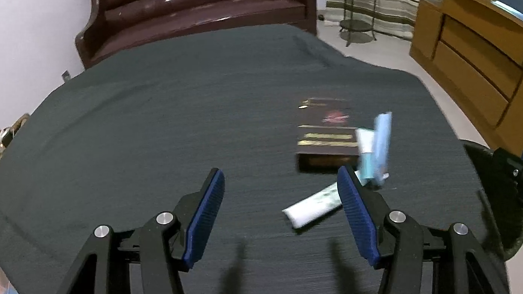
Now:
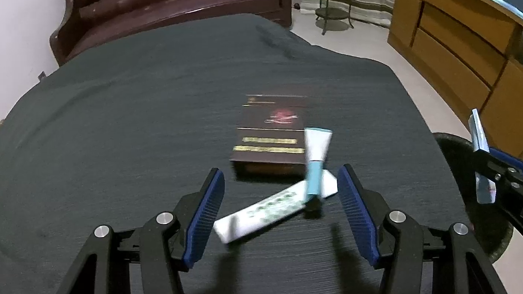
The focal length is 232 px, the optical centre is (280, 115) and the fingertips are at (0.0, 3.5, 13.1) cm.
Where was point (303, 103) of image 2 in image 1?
[350, 105]
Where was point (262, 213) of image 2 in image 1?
[328, 199]
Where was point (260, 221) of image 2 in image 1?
[326, 206]
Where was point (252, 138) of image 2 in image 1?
[314, 134]
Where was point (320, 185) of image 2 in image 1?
[374, 172]
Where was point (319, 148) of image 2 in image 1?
[369, 142]
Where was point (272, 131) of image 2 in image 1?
[330, 129]
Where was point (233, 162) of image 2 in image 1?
[299, 155]
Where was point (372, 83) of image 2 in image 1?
[404, 91]
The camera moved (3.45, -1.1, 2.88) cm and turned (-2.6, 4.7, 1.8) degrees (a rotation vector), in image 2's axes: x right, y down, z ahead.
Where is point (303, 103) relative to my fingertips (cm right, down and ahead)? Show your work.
Same point in image 1: (350, 105)
Lens distortion: too large to triangulate
Depth ≈ 20.6 cm
Right of the camera = (x - centre x) * depth / focal length = (303 - 280) * 20.6 / 232 = 2.0 cm
Down from the camera = (y - centre y) * depth / focal length = (103 - 115) * 20.6 / 232 = -1.1 cm
From the fingertips = (right, down, depth) - fingertips = (2.0, -1.1, 20.6) - (0.0, 3.5, 13.1) = (2.0, -4.6, 7.5) cm
Would the fingertips close on that exact spot? no
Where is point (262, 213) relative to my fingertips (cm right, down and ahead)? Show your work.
Same point in image 1: (328, 199)
Lens distortion: too large to triangulate
Depth ≈ 14.4 cm
Right of the camera ≈ -1.2 cm
Down from the camera ≈ 6.5 cm
From the fingertips = (right, down, depth) - fingertips = (-1.2, 6.5, 14.4) - (0.0, 3.5, 13.1) = (-1.2, 3.0, 1.3) cm
Would the fingertips close on that exact spot? no
